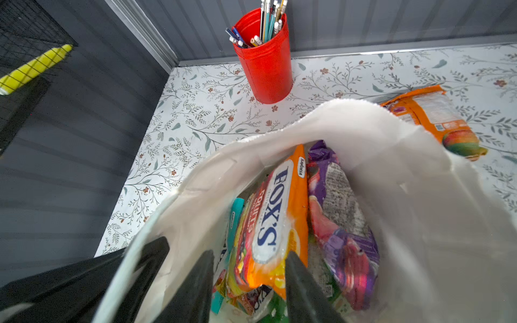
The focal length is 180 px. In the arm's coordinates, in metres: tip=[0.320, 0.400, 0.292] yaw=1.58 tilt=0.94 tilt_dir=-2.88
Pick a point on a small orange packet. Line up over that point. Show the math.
Small orange packet: at (271, 229)
Going straight down, the gripper lands at: (266, 256)
Gap right in the picture ≈ 0.004 m
Gap up in the picture ≈ 0.018 m
Picture right, in the arm's axes = (cos(yaw), sin(yaw)) = (cos(1.58), sin(1.58)) = (-0.009, 1.000)
Picture up, in the arm's axes = (-sin(yaw), cos(yaw)) = (-1.000, -0.009)
Move = gap right × picture right + gap up × picture up = 0.004 × (-0.009, 1.000) + 0.018 × (-1.000, -0.009) = (-0.018, 0.004) m
Goal = tip + move = (0.320, 0.400) + (-0.018, 0.004) = (0.302, 0.404) m
Length of the move = √((-0.018)² + 0.004²) = 0.018 m
Lined up before moving (within 0.02 m)? 0.018 < 0.02, so yes
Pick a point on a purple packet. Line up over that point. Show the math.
Purple packet: at (343, 234)
Going straight down, the gripper lands at: (266, 256)
Gap right in the picture ≈ 0.057 m
Gap up in the picture ≈ 0.013 m
Picture right, in the arm's axes = (cos(yaw), sin(yaw)) = (cos(1.58), sin(1.58)) = (-0.009, 1.000)
Picture up, in the arm's axes = (-sin(yaw), cos(yaw)) = (-1.000, -0.009)
Move = gap right × picture right + gap up × picture up = 0.057 × (-0.009, 1.000) + 0.013 × (-1.000, -0.009) = (-0.014, 0.057) m
Goal = tip + move = (0.320, 0.400) + (-0.014, 0.057) = (0.306, 0.457) m
Length of the move = √((-0.014)² + 0.057²) = 0.059 m
Lined up before moving (within 0.02 m)? 0.059 ≥ 0.02, so no
